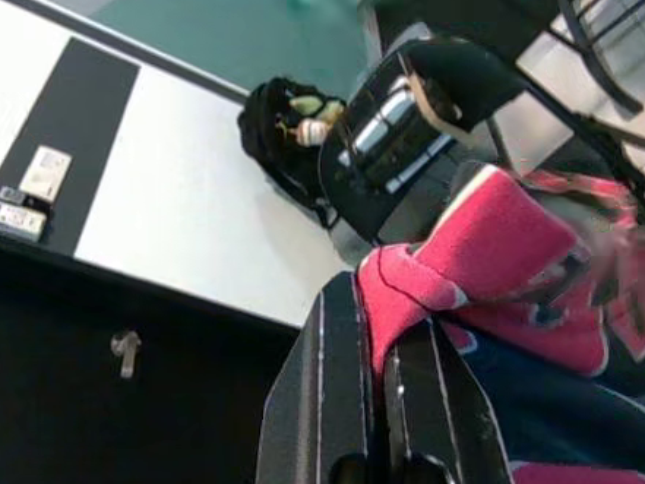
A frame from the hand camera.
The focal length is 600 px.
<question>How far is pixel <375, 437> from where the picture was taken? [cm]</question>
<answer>roughly 7.2 centimeters</answer>
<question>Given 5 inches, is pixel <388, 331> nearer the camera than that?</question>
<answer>yes</answer>
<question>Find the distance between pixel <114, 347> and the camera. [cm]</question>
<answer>roughly 120.6 centimeters</answer>
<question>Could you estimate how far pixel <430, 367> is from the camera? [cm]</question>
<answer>roughly 7.6 centimeters</answer>
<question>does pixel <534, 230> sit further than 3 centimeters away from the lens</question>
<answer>yes</answer>
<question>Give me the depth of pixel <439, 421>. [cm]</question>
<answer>roughly 7.1 centimeters</answer>
